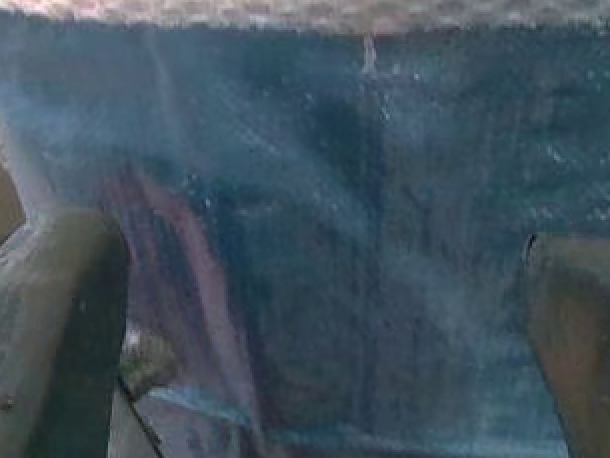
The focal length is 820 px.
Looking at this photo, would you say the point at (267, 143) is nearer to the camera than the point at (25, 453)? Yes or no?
No
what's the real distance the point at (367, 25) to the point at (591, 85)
Best guess: 65 millimetres.
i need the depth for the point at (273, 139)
I'd estimate 254 millimetres.
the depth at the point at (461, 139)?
Depth: 245 millimetres.
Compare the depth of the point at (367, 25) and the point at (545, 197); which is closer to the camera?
The point at (367, 25) is closer to the camera.
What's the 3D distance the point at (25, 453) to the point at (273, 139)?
Around 199 millimetres, point to point.
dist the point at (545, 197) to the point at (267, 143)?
It comes to 88 millimetres.
